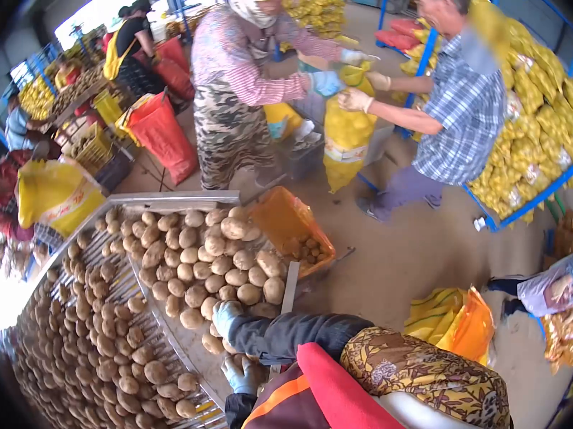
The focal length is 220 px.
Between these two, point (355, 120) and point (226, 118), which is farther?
point (226, 118)

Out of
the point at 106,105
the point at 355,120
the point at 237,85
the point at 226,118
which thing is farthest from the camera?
the point at 106,105

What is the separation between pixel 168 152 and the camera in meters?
1.371

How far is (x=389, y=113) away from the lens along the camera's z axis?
59.3 cm

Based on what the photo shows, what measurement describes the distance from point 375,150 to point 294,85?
0.911 meters

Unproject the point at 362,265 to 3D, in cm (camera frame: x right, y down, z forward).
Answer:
(50.3, 34.3, 137.5)

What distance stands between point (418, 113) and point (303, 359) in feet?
2.204

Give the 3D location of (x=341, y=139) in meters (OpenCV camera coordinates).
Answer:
(0.232, -0.321, 0.879)

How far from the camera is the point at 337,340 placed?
256mm

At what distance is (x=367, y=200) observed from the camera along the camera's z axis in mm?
1375

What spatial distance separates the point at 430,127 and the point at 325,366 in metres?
0.681

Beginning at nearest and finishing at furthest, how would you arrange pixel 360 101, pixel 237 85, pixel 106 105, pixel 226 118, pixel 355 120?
pixel 237 85
pixel 360 101
pixel 355 120
pixel 226 118
pixel 106 105

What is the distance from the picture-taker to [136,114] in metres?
1.082

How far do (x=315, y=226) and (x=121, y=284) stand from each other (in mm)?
715

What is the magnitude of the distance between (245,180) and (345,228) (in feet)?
2.531

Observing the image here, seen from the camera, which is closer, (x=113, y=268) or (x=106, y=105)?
(x=113, y=268)

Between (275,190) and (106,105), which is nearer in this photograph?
(275,190)

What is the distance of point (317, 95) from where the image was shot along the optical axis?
3.969 feet

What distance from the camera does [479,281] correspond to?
1023 millimetres

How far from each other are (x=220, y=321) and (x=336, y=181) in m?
0.893

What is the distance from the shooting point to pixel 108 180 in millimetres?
1565

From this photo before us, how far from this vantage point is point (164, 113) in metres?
1.055

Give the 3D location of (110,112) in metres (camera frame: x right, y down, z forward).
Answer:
(-1.637, -0.931, 1.366)
